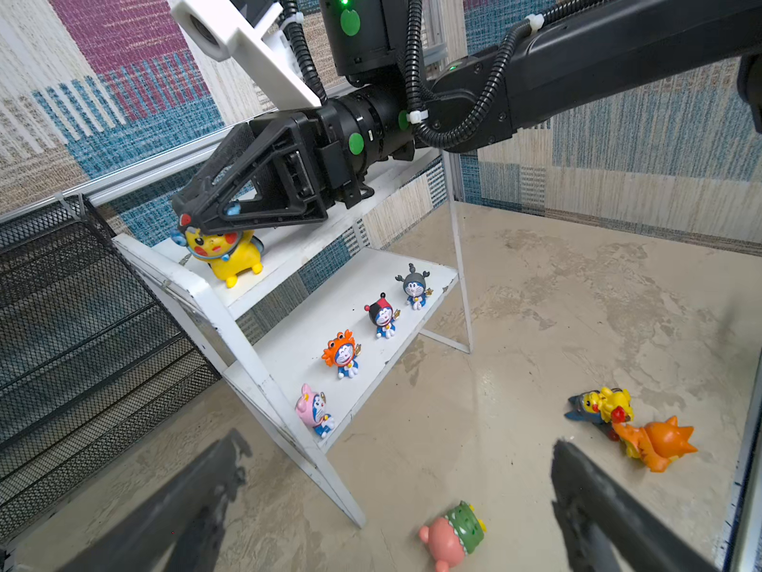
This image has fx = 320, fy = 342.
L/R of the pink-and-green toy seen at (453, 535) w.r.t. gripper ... Right.
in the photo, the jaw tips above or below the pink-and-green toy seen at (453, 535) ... Above.
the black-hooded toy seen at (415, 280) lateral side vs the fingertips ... Right.
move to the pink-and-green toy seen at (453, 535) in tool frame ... 64 mm to the right; 291 mm down; 125 mm forward.
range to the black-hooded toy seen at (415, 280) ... 402 mm.
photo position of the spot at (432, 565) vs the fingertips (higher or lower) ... Lower.
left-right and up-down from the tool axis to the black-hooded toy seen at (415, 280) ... 29 mm to the right; 97 mm down.
